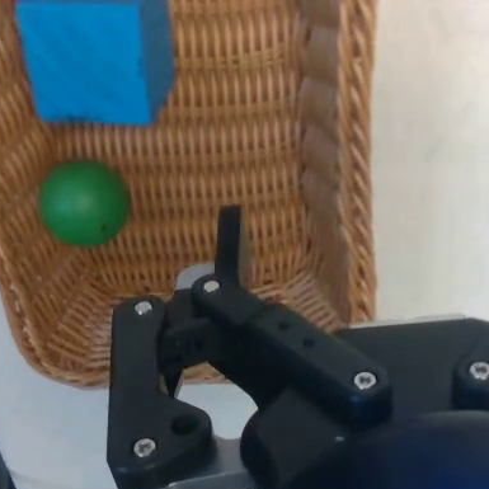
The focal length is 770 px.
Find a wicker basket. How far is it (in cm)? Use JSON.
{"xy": [262, 130], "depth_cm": 38.6}
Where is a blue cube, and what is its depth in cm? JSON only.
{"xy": [100, 57], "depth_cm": 31.3}
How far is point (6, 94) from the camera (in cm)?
36.1
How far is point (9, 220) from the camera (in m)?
0.379
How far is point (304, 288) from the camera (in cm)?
43.7
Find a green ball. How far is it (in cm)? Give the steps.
Location: (84, 196)
Opposite edges: (40, 203), (128, 203)
Size in pixels = 128 - 40 = 88 px
True size ≈ 4.3 cm
Distance from the camera = focal length · true size / size in pixels = 770 · 4.3 / 88 = 37.6 cm
